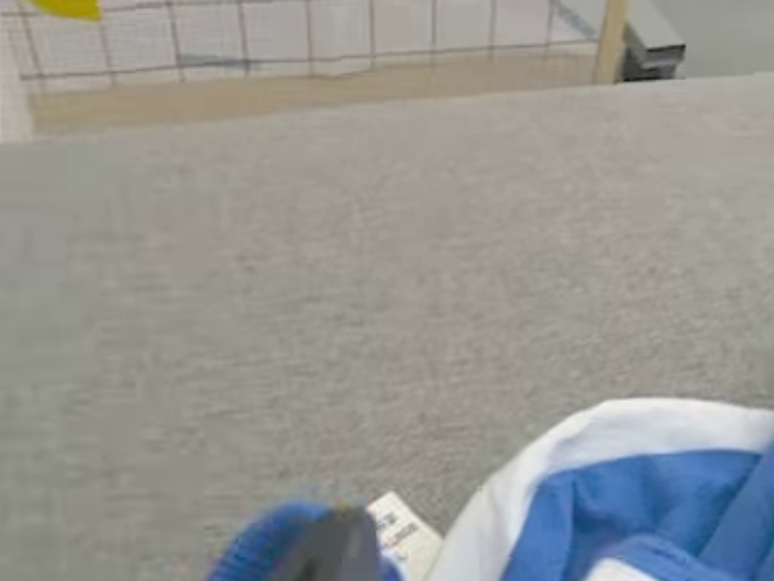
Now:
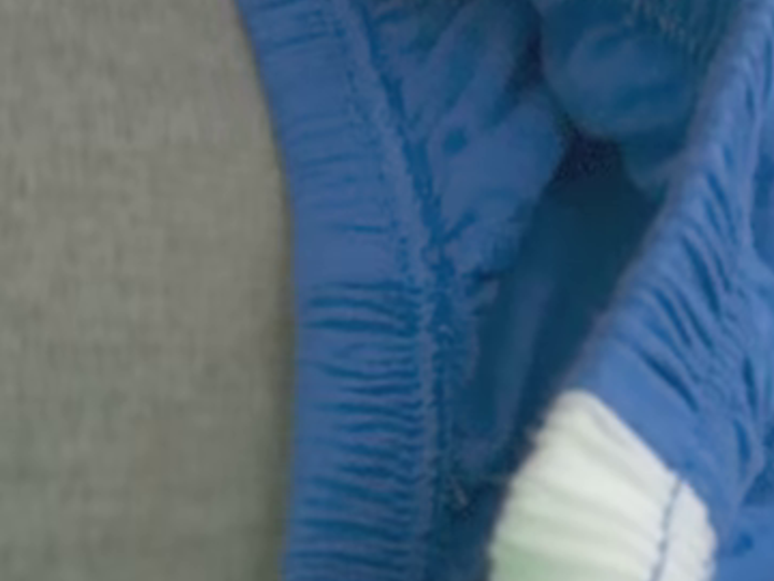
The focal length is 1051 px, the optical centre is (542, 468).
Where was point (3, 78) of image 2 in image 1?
out of view
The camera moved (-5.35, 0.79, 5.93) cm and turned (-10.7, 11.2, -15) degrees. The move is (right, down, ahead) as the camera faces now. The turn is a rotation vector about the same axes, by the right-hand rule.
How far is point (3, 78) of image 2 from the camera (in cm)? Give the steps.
In image 1: out of view, so can't triangulate
Depth by eye ≈ 12.7 cm
